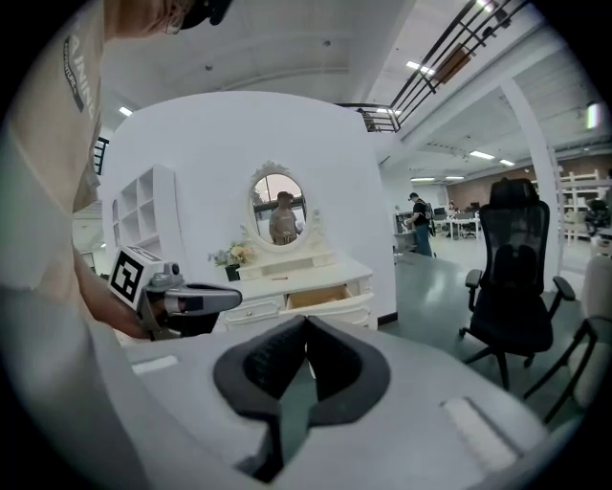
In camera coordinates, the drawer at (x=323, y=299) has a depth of 81.9 centimetres.
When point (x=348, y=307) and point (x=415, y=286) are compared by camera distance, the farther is point (x=415, y=286).
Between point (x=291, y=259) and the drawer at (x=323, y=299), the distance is 37.3 centimetres.
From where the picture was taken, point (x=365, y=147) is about 109.8 centimetres away.
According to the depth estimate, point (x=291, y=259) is 104.2 centimetres from the camera.
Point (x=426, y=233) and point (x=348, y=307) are 376.9 centimetres apart.
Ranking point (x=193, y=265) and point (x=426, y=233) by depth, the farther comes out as point (x=426, y=233).
